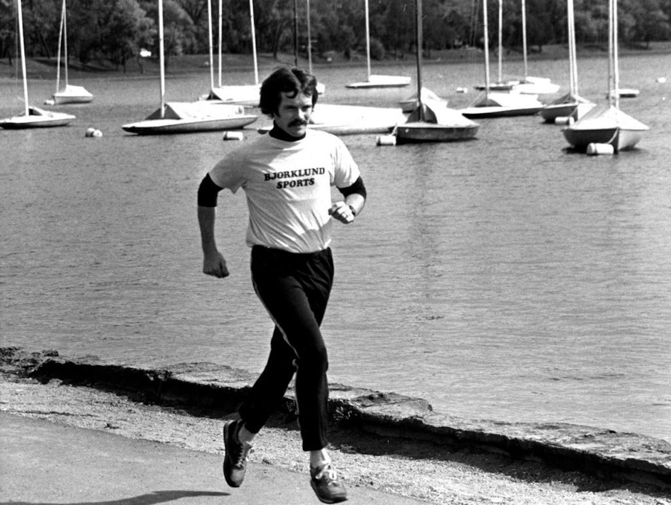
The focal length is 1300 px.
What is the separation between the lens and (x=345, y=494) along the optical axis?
4980 millimetres

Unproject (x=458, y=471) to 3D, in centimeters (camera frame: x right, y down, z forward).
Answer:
(54, 95, 570)

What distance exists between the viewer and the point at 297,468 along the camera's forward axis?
18.9 ft

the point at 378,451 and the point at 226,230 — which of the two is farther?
the point at 226,230

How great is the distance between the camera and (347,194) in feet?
18.4

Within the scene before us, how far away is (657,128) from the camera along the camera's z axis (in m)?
47.2

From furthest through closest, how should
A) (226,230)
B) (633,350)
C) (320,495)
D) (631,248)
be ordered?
(226,230)
(631,248)
(633,350)
(320,495)

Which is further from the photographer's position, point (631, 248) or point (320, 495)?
point (631, 248)

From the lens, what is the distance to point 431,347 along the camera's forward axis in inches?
422

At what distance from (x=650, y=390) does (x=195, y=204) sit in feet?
56.2

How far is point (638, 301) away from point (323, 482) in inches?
336

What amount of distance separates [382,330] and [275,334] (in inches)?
245

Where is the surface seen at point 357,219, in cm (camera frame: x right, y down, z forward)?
(36, -55, 2166)

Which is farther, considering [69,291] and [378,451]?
[69,291]

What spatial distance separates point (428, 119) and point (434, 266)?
2755 centimetres

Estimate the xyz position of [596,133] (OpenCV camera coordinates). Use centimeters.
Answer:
(713, -325, 3559)

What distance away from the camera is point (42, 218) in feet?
75.8

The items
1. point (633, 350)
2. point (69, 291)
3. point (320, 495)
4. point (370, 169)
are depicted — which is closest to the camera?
point (320, 495)

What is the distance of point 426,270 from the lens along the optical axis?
1557cm

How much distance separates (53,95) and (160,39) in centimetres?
3005

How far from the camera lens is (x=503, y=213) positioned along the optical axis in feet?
72.4

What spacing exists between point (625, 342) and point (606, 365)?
102cm

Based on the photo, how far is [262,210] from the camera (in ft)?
17.5
